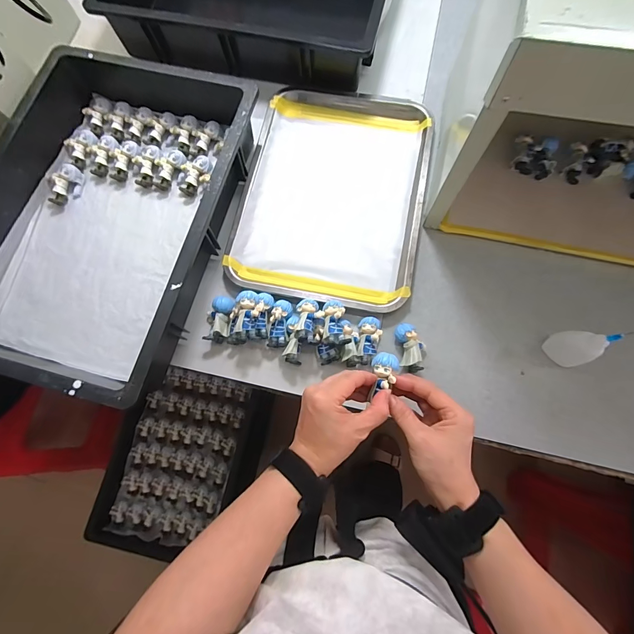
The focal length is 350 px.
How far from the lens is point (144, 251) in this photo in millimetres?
508

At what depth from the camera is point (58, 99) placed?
0.51 meters

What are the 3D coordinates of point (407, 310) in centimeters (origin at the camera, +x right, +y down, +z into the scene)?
(12.6, -0.9, 48.1)

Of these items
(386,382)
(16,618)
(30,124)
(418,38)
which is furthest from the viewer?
(16,618)

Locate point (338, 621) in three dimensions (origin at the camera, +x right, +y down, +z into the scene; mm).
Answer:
(16, 226, 263)

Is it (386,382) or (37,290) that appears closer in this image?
(386,382)

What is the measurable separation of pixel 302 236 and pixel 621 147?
0.46 m

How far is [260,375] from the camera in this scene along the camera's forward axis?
1.528 ft

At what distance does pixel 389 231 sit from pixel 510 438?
318 millimetres

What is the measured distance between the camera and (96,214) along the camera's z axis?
526 millimetres

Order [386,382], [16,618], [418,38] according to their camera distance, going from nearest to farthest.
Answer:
1. [386,382]
2. [418,38]
3. [16,618]

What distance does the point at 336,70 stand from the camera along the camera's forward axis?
53.7 centimetres

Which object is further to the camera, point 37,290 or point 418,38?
point 418,38

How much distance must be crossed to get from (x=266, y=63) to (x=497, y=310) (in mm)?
539

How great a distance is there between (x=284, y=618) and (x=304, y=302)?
310 millimetres

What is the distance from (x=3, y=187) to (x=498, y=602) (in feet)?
2.37

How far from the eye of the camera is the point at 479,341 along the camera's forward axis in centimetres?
46.7

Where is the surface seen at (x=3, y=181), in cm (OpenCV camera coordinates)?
(-42.3, -18.4, 46.5)

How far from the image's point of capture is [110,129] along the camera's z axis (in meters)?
0.55

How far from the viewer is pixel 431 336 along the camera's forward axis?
0.47 m

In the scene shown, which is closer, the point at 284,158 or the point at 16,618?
the point at 284,158

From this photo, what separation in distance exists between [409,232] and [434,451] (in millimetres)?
299

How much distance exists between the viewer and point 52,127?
0.51m
